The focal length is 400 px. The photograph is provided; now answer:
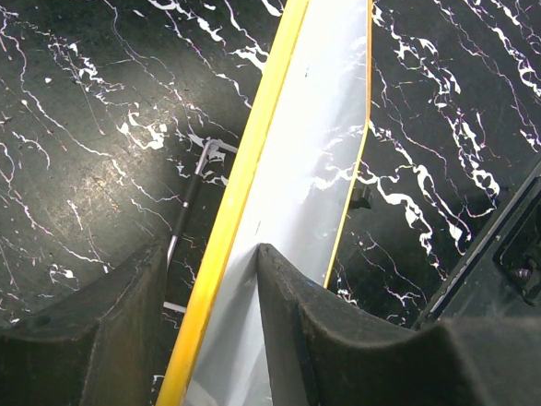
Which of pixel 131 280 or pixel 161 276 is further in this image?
pixel 161 276

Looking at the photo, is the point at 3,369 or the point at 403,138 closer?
the point at 3,369

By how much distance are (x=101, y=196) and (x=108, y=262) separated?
5.6 centimetres

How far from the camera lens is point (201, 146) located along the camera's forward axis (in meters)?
0.36

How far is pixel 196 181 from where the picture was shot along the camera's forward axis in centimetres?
35.5

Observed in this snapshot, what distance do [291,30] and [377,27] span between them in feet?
1.21

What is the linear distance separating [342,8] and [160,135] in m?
0.21

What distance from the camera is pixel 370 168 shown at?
43.3 centimetres

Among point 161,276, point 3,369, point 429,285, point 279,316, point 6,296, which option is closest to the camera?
point 3,369

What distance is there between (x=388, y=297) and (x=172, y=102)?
0.952 ft

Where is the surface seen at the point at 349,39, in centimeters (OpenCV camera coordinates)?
(4.1, -8.6, 21.6)

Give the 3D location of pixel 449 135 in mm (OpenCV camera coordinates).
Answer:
(200, -77, 480)

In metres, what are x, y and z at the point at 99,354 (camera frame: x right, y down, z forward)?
(-0.027, 0.024, 0.060)

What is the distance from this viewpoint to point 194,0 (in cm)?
36.8

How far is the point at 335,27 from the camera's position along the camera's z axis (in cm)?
17.7

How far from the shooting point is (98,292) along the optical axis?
88 mm

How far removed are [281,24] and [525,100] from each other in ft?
1.69

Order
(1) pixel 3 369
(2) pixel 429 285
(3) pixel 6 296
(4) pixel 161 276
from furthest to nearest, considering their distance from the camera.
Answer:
1. (2) pixel 429 285
2. (3) pixel 6 296
3. (4) pixel 161 276
4. (1) pixel 3 369

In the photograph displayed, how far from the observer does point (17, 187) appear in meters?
0.29

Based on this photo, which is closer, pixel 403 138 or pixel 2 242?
pixel 2 242

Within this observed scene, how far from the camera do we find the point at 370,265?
42.3cm

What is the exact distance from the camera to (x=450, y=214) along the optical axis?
1.543 ft

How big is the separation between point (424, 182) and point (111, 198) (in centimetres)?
33.0
